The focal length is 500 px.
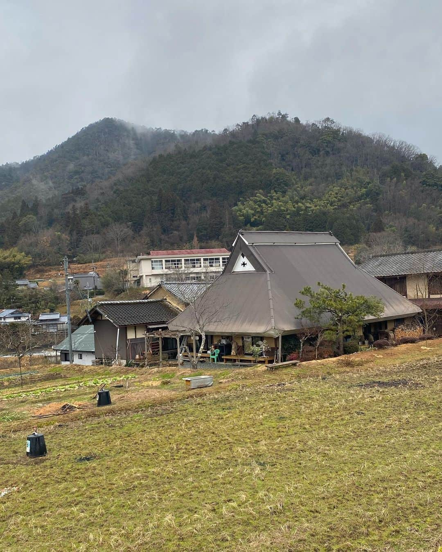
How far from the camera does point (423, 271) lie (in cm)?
2766

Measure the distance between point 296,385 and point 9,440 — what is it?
7.42 meters

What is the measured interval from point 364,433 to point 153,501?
13.6 feet

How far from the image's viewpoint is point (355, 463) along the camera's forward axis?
7430 mm

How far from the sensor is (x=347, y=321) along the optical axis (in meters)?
19.1

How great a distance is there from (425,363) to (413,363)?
0.38 meters

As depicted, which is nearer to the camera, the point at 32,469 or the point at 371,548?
the point at 371,548

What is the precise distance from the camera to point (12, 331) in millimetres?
37281

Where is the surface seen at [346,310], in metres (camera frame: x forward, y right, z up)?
(18.88, 4.74, -1.29)

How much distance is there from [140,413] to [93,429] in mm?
1525

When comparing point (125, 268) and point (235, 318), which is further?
point (125, 268)

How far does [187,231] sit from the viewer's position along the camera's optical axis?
78938 mm

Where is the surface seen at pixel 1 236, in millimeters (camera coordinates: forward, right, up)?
(76562, -33470, 6032)

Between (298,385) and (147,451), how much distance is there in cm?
621

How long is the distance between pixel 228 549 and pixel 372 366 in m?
12.1

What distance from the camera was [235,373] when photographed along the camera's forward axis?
56.2 ft

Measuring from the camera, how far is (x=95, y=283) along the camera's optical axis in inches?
2306

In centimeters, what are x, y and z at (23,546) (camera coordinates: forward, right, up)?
(566, -223, -305)

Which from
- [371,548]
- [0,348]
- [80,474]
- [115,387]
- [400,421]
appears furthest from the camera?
[0,348]

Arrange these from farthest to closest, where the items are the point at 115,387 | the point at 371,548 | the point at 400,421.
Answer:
the point at 115,387, the point at 400,421, the point at 371,548

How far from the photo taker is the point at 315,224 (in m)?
68.1

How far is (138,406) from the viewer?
497 inches

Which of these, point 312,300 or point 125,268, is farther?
point 125,268
